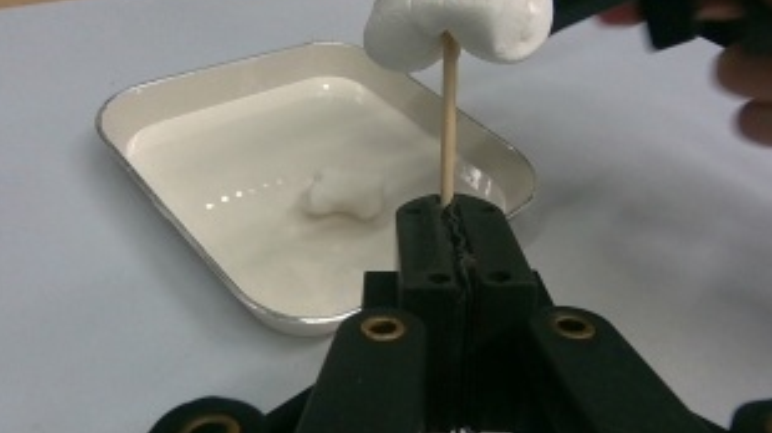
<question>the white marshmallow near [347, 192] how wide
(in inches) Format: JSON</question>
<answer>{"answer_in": 0.7}</answer>
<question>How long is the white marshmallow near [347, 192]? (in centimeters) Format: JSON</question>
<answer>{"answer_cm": 3.2}</answer>
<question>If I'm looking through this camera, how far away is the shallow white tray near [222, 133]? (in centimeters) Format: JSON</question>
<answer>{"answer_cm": 25.3}</answer>
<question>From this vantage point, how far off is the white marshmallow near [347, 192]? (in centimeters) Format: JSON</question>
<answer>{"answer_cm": 22.8}</answer>
